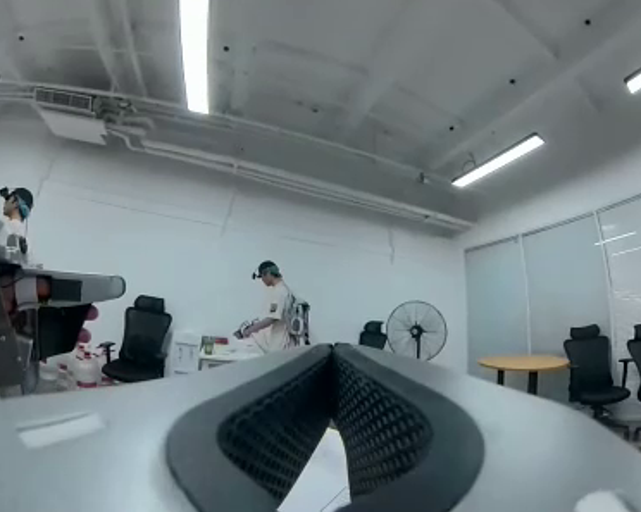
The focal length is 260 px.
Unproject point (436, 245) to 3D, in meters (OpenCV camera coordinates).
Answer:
(2.110, -0.161, 4.454)

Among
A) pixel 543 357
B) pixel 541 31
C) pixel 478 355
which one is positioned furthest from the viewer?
pixel 478 355

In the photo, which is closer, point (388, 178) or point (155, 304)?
point (155, 304)

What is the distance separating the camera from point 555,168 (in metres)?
2.77

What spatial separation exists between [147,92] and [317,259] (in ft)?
11.01

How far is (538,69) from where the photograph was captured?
1.95 meters

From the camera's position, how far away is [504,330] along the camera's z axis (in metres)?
3.41

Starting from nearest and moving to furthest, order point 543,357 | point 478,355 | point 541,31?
point 541,31
point 543,357
point 478,355

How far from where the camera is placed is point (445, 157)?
3662mm

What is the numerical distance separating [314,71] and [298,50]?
335 mm

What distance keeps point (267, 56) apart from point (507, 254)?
173.55 inches

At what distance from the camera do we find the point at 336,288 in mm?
3701

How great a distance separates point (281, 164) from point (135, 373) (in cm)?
324.6

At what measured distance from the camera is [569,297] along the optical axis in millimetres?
2500

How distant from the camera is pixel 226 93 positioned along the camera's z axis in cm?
294.7

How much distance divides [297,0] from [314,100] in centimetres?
139.6

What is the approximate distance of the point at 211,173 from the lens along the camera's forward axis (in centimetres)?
342.8

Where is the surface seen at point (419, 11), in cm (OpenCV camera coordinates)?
(91.8, -231.0, 173.4)

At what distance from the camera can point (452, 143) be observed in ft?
11.51

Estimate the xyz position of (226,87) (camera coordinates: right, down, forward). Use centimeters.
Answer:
(-129.5, -221.7, 296.1)

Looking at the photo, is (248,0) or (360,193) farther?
(360,193)

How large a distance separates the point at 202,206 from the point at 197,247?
0.57 m

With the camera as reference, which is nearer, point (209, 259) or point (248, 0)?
point (248, 0)
